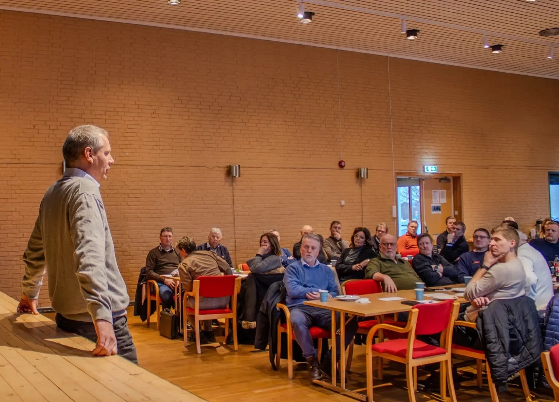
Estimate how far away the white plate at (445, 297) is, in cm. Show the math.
Endpoints: (432, 296), (457, 297)
Actual size: about 22.2 cm
Size in pixels = sqrt((457 - 432)^2 + (297 - 296)^2) = 25 px
Focal length: about 570 px
Depth = focal length * actual size / size in pixels = 570 * 22.2 / 25 = 506.2 cm
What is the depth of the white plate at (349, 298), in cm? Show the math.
Endpoints: (336, 297), (359, 298)
Actual size: about 20.6 cm
Size in pixels = sqrt((359 - 336)^2 + (298 - 297)^2) = 23 px
Depth = focal length * actual size / size in pixels = 570 * 20.6 / 23 = 510.5 cm
